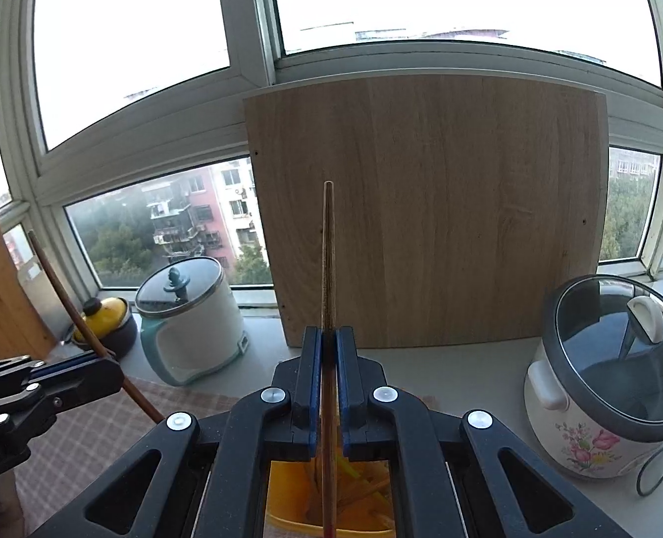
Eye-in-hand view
Q: Tell me how far into the scene pixel <270, 440> sits, measured from the camera.
A: 6.7 centimeters
Q: Work out how far pixel <270, 440> is from pixel <441, 443>.
A: 4.4 centimeters
Q: I need the actual distance from pixel <421, 431> to pixel <382, 176>, not the on-screen one.
A: 35.5 centimeters
Q: Is pixel <172, 359> farther from the camera than pixel <421, 431>, or is it the other way around?
A: pixel <172, 359>
Q: I want to know how far pixel <441, 82> is from the camera.
A: 31.5 centimeters
Q: Let me know whether pixel <441, 443> is farther from the camera than 5 centimeters. Return a boolean.
A: true
Q: camera to pixel <382, 176> distance pls
A: 38.0 centimeters
Q: How far away from the viewer does pixel <577, 381> sit?
A: 20.4 centimeters
